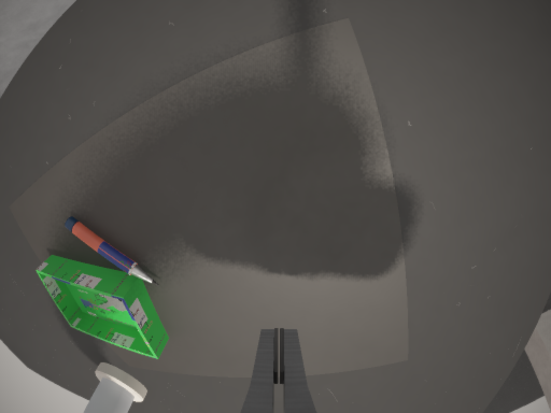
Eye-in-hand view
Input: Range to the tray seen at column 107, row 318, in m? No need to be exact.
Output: 0.23 meters
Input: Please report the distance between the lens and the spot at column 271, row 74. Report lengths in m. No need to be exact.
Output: 0.11 meters
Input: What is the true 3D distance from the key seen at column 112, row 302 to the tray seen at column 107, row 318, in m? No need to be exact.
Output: 0.05 meters
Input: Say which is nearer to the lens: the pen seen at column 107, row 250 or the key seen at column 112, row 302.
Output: The pen
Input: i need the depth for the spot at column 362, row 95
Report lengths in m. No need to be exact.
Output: 0.11 meters
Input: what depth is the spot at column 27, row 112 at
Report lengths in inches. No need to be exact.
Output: 5 inches
